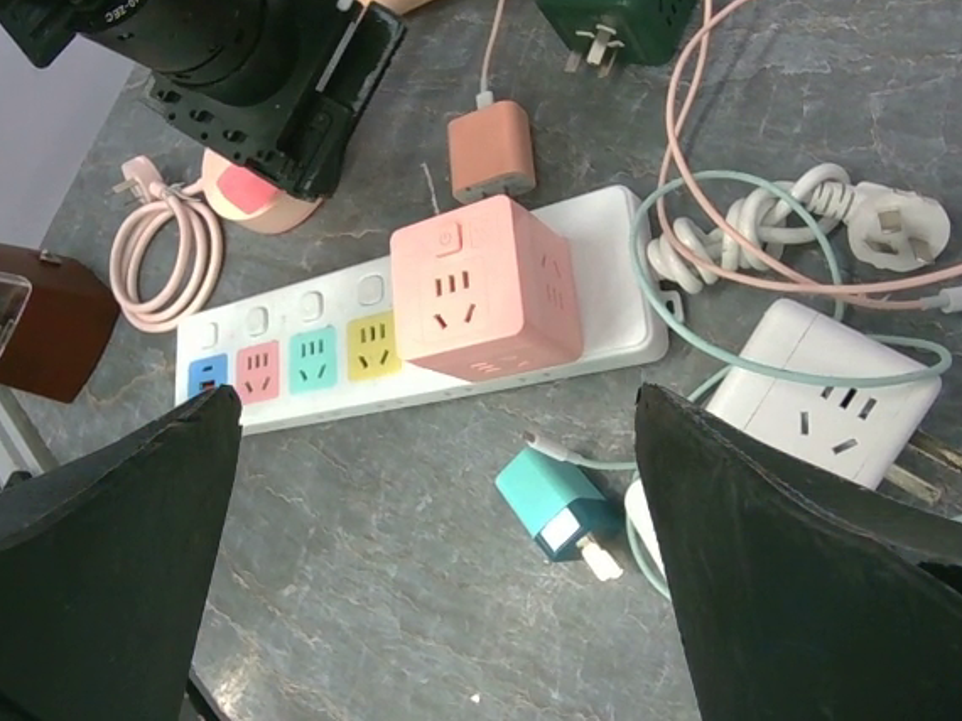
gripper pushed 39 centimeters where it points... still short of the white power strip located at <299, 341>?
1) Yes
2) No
2
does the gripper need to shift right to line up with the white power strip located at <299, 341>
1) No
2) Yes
1
